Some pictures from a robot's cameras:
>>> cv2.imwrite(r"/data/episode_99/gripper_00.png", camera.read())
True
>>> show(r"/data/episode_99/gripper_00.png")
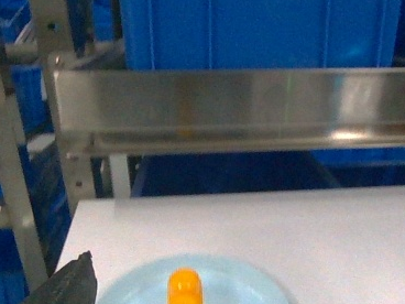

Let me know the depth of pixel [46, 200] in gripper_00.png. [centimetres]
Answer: 76.9cm.
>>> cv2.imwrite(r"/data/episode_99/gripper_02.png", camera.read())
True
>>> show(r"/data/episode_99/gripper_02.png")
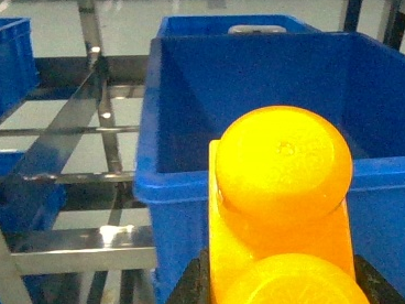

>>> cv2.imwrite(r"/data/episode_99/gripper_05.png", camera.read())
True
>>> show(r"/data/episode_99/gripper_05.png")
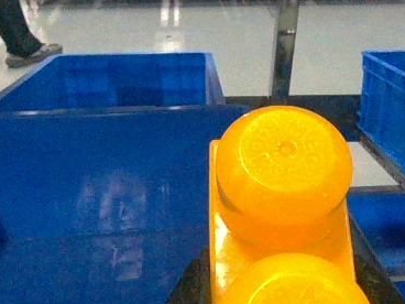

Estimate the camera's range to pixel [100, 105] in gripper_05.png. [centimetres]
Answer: 97.4cm.
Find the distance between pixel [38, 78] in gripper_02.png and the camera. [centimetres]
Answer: 120.9cm.
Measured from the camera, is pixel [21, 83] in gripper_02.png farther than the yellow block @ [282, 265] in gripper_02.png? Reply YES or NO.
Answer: YES.
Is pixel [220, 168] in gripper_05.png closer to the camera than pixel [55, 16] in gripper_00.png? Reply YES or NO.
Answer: YES.
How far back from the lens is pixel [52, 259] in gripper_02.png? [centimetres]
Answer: 52.9cm.
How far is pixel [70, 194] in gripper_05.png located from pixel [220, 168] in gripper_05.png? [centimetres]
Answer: 51.4cm.
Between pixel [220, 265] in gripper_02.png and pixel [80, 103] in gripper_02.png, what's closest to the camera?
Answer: Pixel [220, 265] in gripper_02.png.
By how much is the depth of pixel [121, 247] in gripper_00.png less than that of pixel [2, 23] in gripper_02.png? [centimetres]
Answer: 63.5cm.
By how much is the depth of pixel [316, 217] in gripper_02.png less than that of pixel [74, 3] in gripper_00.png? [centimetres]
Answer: 55.1cm.
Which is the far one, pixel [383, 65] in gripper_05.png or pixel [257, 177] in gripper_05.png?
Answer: Pixel [383, 65] in gripper_05.png.
